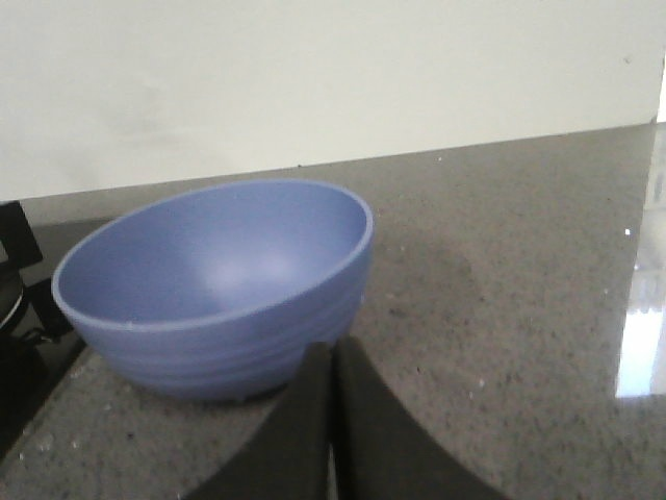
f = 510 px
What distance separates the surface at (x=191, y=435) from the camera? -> 23.0 cm.
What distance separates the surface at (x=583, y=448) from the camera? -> 19.8 cm.
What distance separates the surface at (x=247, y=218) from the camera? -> 31.3 cm.
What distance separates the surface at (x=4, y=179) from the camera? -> 57.6 cm.
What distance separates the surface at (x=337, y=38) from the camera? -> 51.1 cm.
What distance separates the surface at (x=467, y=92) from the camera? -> 53.6 cm.
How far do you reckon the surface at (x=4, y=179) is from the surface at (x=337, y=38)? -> 40.2 cm.
